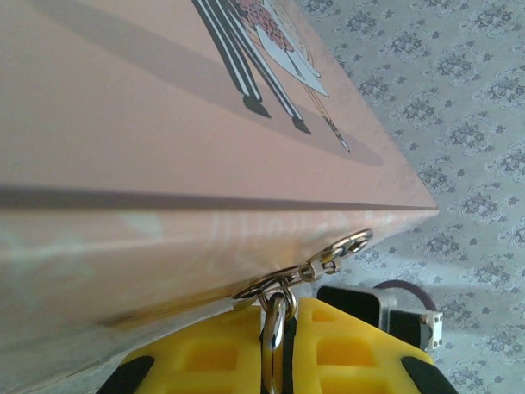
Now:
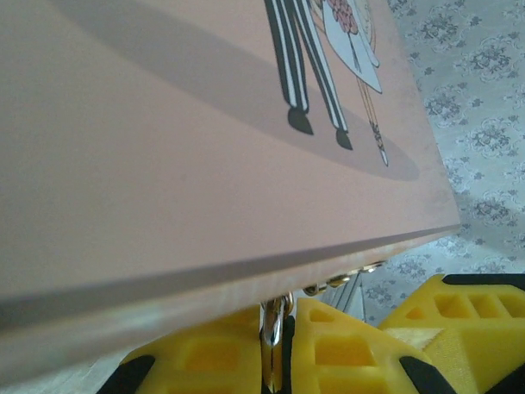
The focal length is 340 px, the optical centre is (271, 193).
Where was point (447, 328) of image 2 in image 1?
out of view
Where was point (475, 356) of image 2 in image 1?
out of view
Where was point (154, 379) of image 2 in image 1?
on the gripper
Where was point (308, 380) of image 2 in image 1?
on the gripper
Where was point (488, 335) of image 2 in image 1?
out of view
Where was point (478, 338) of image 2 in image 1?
out of view
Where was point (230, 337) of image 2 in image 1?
on the gripper
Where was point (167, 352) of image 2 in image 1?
on the gripper
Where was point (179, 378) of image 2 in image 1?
on the gripper
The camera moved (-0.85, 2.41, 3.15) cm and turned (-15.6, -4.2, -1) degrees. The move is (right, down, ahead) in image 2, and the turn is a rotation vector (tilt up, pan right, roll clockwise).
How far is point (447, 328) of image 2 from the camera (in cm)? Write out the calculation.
Same point in image 1: out of view, so can't triangulate
Estimated depth: about 11.1 cm
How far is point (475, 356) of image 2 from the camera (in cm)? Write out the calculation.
Same point in image 1: out of view, so can't triangulate
Estimated depth: about 11.8 cm
